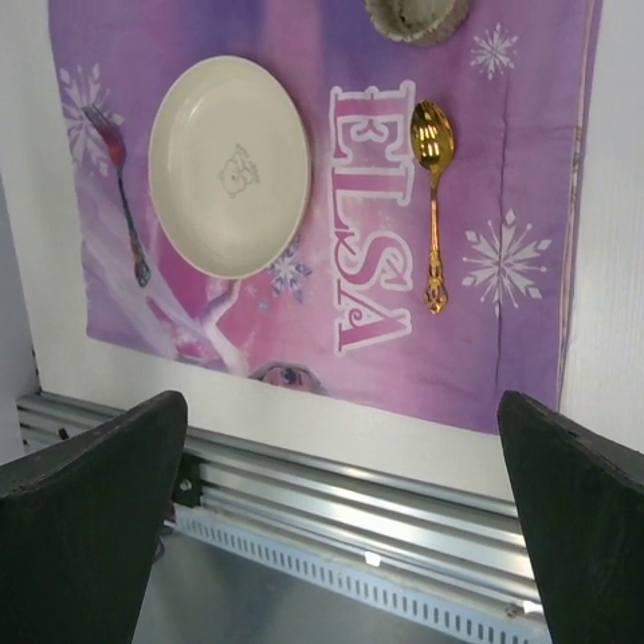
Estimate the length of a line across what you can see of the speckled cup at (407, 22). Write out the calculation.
Actual size: about 6.4 cm
Edges: (372, 22), (462, 22)
Size in pixels = 462 - 372 = 90 px
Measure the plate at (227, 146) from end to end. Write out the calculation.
Actual size: about 20.4 cm
Edges: (230, 57), (230, 278)
Size in pixels = 278 - 57 = 221 px
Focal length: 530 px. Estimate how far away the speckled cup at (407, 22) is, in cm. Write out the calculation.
Depth = focal length * actual size / size in pixels = 530 * 6.4 / 90 = 37.7 cm
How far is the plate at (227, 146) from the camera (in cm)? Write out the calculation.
Depth = focal length * actual size / size in pixels = 530 * 20.4 / 221 = 48.9 cm
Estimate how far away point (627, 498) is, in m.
0.082
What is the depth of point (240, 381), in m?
0.571
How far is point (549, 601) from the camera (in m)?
0.113
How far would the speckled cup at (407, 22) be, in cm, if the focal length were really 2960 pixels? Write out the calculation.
Depth = focal length * actual size / size in pixels = 2960 * 6.4 / 90 = 210.5 cm
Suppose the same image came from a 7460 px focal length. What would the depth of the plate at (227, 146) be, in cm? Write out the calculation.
Depth = focal length * actual size / size in pixels = 7460 * 20.4 / 221 = 688.6 cm
